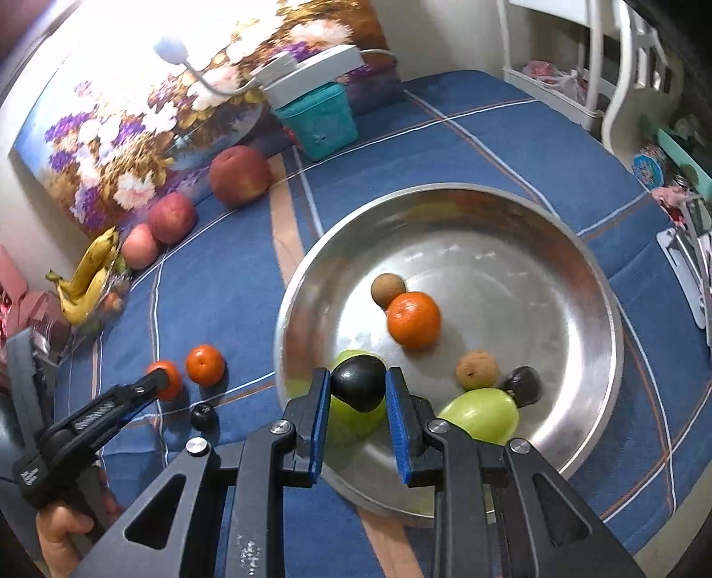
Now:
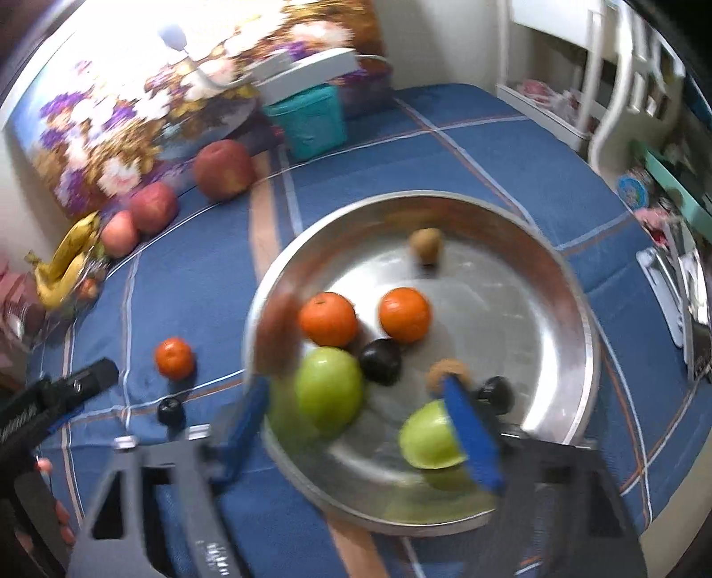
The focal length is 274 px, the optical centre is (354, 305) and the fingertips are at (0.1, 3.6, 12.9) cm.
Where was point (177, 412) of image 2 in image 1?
[210, 417]
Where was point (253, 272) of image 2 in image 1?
[279, 274]
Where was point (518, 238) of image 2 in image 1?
[538, 226]
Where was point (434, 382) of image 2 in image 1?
[464, 375]
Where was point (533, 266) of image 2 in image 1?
[555, 253]
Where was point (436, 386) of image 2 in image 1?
[466, 378]
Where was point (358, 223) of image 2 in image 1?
[379, 220]
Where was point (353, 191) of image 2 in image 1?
[371, 188]
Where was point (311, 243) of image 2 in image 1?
[334, 244]
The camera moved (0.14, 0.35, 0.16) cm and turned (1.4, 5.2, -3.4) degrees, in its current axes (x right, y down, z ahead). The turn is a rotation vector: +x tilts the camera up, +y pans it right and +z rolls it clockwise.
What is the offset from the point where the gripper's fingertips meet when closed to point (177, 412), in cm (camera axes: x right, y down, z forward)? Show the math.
In image 1: (210, 417)
Lens distortion: too large to triangulate
Depth ≈ 18.1 cm
Right of the camera ≈ -14.8 cm
Down from the camera ≈ 8.9 cm
From the fingertips = (right, down, depth) − fingertips = (-14.8, 8.9, 18.1) − (0.1, 3.6, 12.9) = (-14.9, 5.3, 5.2) cm
Would the fingertips close on that exact spot? no
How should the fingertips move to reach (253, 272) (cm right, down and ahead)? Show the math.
In image 1: (279, 274)
Lens distortion: small
Without the rotation = (279, 274) rotated by (-1.4, -5.2, 3.4) degrees = (254, 275)
Parallax in y = 275 − 272 = 3 px, too small to triangulate
Depth ≈ 23.6 cm
Right of the camera ≈ -9.2 cm
Down from the camera ≈ -3.0 cm
From the fingertips = (right, down, depth) − fingertips = (-9.2, -3.0, 23.6) − (0.1, 3.6, 12.9) = (-9.3, -6.6, 10.7) cm
Would the fingertips close on that exact spot? no
